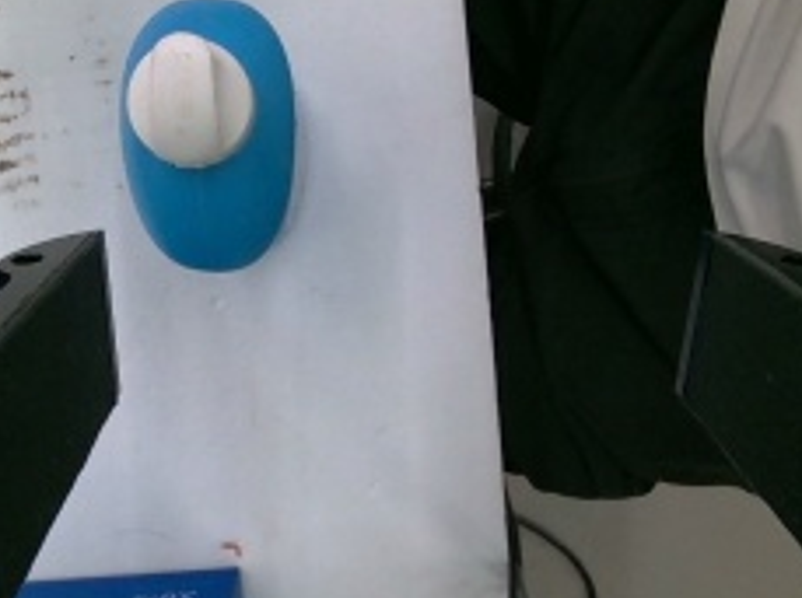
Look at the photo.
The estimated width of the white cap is 1.3 inches.
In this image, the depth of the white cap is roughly 7.5 inches.
